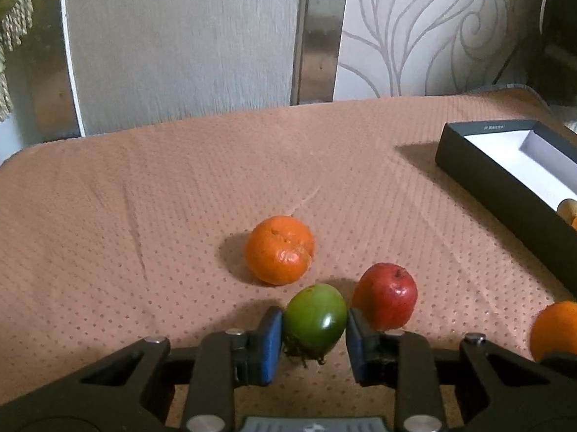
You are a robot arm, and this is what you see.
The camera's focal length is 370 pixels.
If I poke the right side of the peeled-looking orange at (281, 246), as seen in the image, does it move closer to the red apple? -> no
Suppose the peeled-looking orange at (281, 246) was accidentally set down in the red apple's spot. To return it, should it go left or right in this view? -> left
